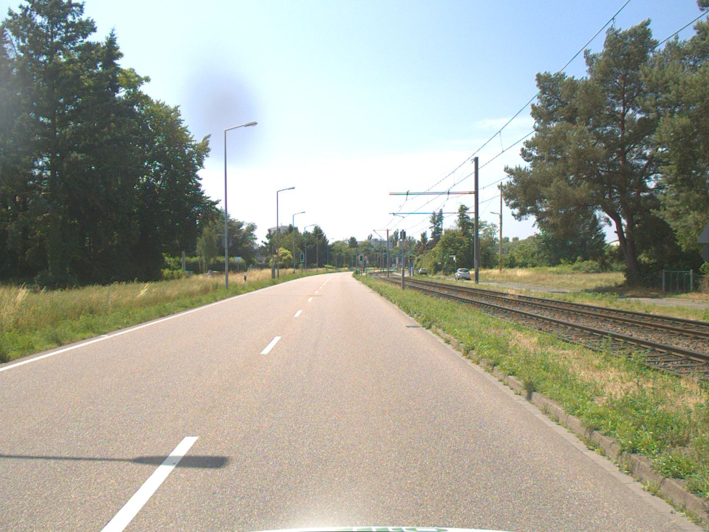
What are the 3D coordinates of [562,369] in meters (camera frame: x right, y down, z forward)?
(2.42, 1.16, 8.34)

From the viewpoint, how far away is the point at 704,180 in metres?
28.4

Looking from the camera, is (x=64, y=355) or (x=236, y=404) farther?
(x=64, y=355)

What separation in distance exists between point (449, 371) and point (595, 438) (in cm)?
398

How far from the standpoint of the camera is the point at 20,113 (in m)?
47.1

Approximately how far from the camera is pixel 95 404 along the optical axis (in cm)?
764

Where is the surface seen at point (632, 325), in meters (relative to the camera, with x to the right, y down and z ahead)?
(7.70, 1.56, 19.85)

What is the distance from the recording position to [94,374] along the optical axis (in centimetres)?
965

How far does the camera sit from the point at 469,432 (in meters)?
6.48

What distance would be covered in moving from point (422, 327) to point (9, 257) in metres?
49.2

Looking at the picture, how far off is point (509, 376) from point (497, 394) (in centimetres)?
115

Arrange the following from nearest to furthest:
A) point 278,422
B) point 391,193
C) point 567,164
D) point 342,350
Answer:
point 278,422 < point 342,350 < point 567,164 < point 391,193

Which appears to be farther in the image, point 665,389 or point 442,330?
point 442,330

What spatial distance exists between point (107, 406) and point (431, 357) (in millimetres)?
5638

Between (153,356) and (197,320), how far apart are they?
7557 mm

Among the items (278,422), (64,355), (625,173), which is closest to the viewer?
(278,422)

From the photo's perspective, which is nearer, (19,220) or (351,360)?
(351,360)

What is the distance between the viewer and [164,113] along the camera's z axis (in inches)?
2493

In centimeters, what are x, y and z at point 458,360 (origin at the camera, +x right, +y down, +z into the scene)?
(164, 142, 1128)

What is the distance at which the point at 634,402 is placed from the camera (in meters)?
6.15

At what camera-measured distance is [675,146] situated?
29.1 metres

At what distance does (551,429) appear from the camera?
6595mm

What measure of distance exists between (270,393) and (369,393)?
3.79ft
